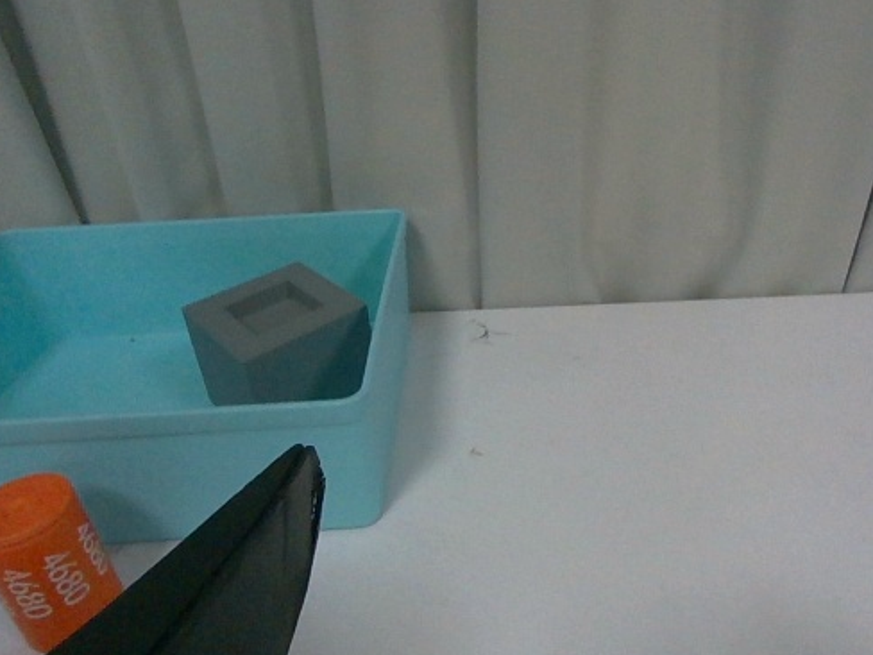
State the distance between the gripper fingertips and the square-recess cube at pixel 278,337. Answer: approx. 37.8 centimeters
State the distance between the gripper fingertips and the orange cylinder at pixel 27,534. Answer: approx. 33.0 centimeters
